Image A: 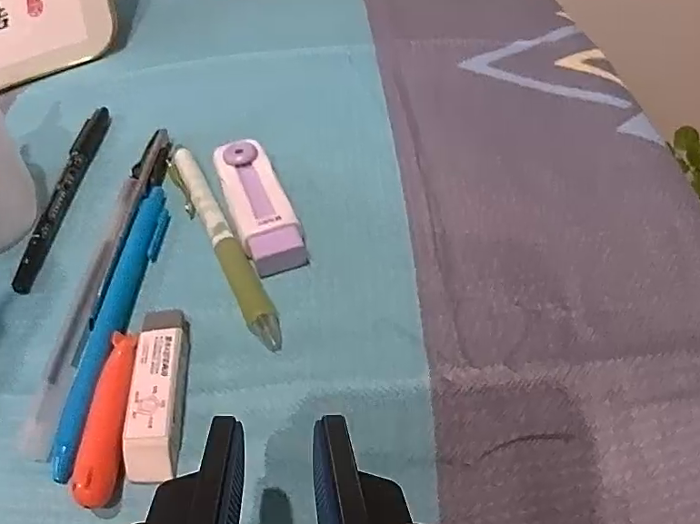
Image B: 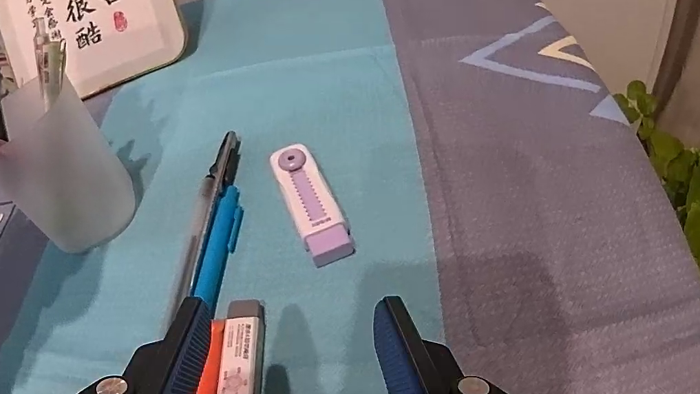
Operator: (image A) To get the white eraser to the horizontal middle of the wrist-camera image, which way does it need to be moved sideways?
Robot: right
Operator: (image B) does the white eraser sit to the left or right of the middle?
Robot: left
